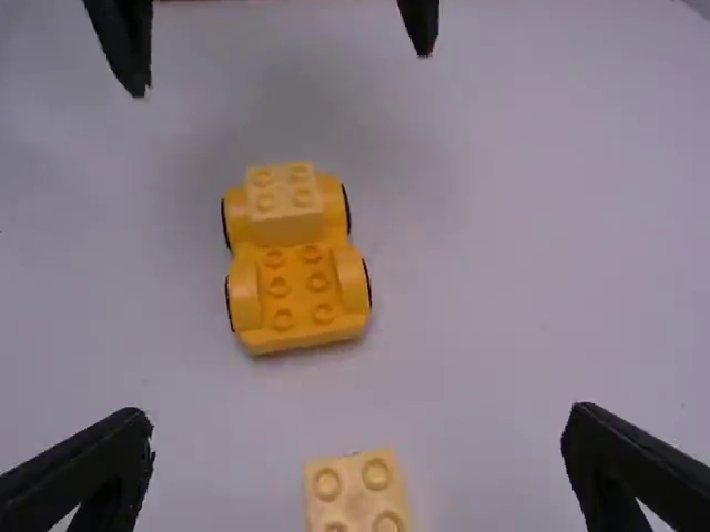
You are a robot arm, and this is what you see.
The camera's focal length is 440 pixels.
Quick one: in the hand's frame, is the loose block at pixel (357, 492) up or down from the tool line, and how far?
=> Down 5.0 cm.
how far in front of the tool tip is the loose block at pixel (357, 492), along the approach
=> 2.3 cm.
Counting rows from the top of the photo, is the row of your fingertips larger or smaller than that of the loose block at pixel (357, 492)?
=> Smaller.
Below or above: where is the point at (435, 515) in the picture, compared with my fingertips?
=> Below.
